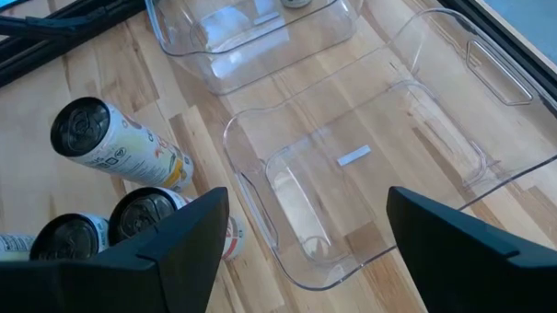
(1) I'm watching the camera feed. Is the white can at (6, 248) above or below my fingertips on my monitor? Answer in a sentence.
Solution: In the photo, the white can at (6, 248) is below the fingertips.
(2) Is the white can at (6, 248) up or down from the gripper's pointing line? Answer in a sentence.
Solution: To aim directly at the white can at (6, 248), the end effector must shift, in its own frame, down.
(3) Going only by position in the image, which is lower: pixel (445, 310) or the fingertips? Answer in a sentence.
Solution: Pixel (445, 310) is lower in the image.
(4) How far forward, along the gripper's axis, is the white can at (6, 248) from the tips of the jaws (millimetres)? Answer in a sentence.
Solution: The white can at (6, 248) lies ahead of the gripper tips, along the gripper axis, by 102 mm.
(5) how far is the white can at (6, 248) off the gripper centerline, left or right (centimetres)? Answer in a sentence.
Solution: The sideways correction needed to align the end effector with the white can at (6, 248) is 23.8 cm to the left.
